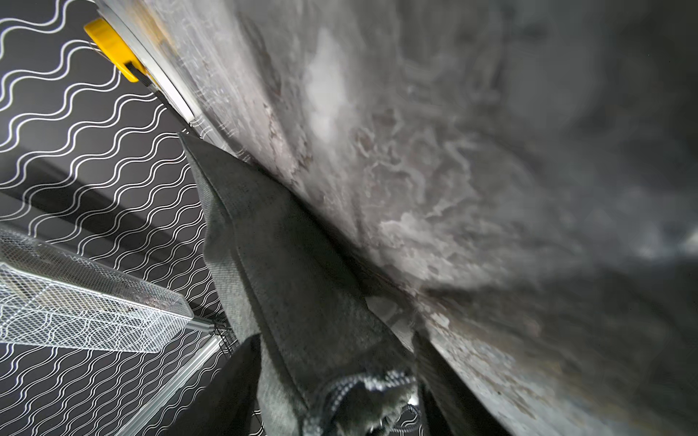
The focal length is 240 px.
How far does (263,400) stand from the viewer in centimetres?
10.2

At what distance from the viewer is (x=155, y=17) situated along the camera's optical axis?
0.130 meters

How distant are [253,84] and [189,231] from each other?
27.39 inches

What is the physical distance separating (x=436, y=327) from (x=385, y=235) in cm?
6.4

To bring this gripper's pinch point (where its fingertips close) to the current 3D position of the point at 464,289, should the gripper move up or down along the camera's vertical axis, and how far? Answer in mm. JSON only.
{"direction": "up", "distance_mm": 30}

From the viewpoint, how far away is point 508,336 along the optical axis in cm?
6.9

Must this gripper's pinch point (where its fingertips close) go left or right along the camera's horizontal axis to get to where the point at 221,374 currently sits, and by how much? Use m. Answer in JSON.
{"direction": "left", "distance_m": 0.035}

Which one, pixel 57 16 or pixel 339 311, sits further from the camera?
pixel 57 16

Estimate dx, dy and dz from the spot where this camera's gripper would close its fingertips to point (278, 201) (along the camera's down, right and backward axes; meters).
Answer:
(-0.058, -0.038, -0.056)

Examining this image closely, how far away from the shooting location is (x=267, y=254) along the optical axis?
0.414 ft

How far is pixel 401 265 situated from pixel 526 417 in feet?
0.281

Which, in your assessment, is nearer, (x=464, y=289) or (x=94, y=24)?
(x=464, y=289)

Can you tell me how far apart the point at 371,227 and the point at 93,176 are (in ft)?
1.974

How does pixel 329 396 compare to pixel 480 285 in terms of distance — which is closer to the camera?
pixel 480 285

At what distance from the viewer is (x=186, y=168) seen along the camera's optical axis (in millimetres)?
565

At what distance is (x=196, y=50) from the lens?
11.4 centimetres

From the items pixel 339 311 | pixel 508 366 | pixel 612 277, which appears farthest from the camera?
pixel 339 311

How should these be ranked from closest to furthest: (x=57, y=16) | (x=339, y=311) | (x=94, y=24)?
(x=339, y=311) < (x=94, y=24) < (x=57, y=16)

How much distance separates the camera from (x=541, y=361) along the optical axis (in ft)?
0.212

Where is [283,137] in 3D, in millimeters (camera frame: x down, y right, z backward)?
(-30, -23, -102)

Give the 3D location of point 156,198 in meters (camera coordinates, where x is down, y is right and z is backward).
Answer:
(-0.032, -0.415, -0.557)

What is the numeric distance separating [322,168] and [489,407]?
0.559 ft

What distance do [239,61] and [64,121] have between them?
521mm

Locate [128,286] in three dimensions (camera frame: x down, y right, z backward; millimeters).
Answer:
(148, -452, -526)

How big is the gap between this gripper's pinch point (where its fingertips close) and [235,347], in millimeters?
1039

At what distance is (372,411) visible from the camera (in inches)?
3.57

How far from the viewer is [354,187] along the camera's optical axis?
3.17 inches
